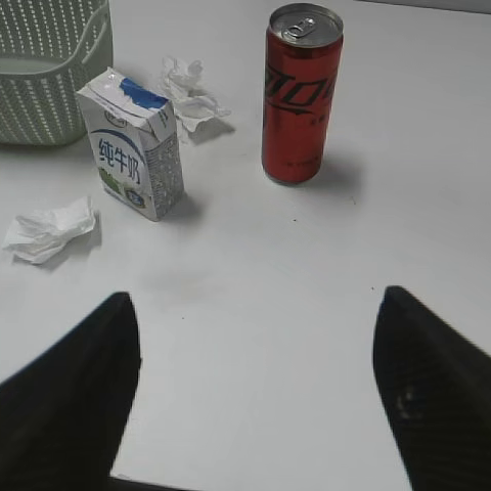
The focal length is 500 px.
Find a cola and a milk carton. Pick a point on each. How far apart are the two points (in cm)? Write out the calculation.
Cola: pixel (303, 94), depth ≈ 37.8 cm
Milk carton: pixel (132, 143), depth ≈ 36.9 cm
Gap in the image plane ≈ 13.2 cm
Depth gap = 37.8 - 36.9 = 0.9 cm
Straight-line distance = √(gap in the image plane² + depth gap²) = √(13.2² + 0.9²) = 13.2 cm
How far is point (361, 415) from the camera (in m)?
0.33
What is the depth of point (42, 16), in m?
0.52
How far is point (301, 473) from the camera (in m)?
0.31
